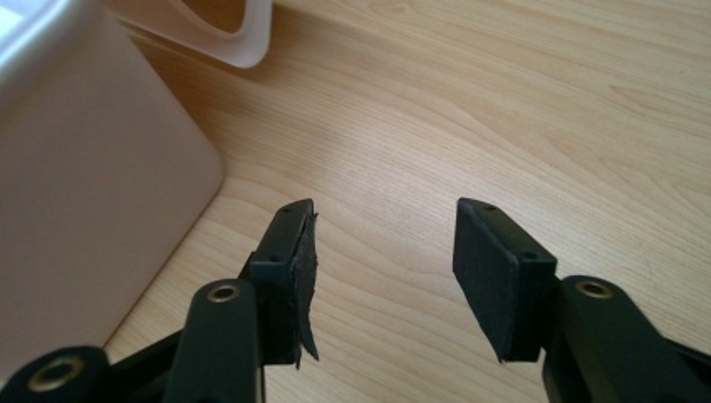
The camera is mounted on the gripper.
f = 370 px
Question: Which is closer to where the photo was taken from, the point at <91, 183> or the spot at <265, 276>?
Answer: spot at <265, 276>

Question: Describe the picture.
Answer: A black two-fingered gripper is open above a light wood-grain surface, with a pale pinkish plastic container on the left and another pale plastic piece at the top.

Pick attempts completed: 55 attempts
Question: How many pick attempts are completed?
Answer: 55 pick attempts have been completed.

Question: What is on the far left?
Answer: It is a pale pinkish plastic container with smooth sides.

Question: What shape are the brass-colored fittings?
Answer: They are round and ring-shaped.

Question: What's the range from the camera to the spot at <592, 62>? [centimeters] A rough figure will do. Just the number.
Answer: 24

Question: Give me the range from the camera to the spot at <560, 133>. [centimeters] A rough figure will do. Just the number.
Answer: 23

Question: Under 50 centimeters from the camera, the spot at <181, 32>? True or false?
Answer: True.

